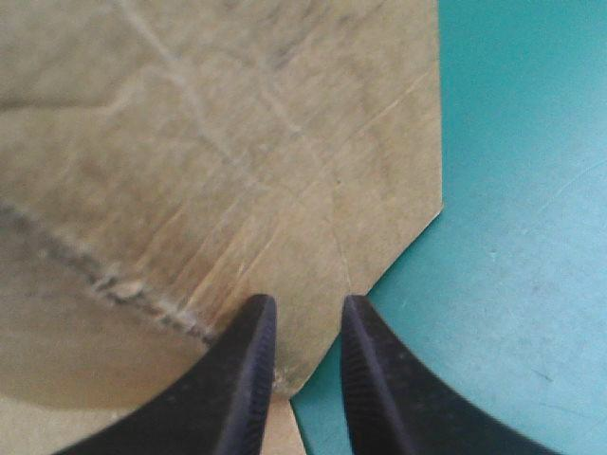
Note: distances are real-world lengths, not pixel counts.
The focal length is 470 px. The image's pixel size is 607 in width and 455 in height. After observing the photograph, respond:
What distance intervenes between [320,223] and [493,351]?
95 mm

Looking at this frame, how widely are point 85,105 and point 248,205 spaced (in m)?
0.045

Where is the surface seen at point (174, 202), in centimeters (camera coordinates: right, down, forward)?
(-2.5, -0.1, 9.3)

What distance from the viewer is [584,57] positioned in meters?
0.217

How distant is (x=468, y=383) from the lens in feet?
0.587

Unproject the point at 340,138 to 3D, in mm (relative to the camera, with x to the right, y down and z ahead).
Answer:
(10, -17, 120)

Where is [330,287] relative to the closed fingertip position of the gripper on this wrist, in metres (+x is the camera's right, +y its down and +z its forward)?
(0.009, -0.003, 0.045)

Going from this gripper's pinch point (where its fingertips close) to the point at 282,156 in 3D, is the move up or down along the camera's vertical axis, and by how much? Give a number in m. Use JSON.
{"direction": "up", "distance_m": 0.043}

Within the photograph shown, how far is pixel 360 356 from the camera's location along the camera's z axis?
91 millimetres

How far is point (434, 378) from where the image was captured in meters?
0.082

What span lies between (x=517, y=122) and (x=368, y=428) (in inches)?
6.91

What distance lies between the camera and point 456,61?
0.240 metres

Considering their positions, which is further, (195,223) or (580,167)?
(580,167)

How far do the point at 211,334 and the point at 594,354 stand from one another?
13.8cm

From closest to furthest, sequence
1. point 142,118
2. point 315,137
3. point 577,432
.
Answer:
point 142,118, point 315,137, point 577,432

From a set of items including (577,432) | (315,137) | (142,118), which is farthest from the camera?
(577,432)

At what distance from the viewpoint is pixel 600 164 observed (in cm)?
19.5

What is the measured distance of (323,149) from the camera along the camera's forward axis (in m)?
0.118

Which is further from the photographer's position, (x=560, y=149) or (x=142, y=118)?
(x=560, y=149)

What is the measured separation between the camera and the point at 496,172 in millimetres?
209

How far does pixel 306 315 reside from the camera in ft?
0.543

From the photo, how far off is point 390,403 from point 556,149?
0.563 feet

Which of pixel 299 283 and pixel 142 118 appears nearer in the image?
pixel 142 118

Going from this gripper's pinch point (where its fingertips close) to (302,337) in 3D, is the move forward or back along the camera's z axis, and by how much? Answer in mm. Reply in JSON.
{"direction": "forward", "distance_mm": 52}

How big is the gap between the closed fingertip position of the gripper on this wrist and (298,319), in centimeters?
4.2

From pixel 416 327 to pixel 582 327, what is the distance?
0.196 feet

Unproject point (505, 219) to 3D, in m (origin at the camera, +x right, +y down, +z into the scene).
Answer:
(0.086, 0.006, 0.199)
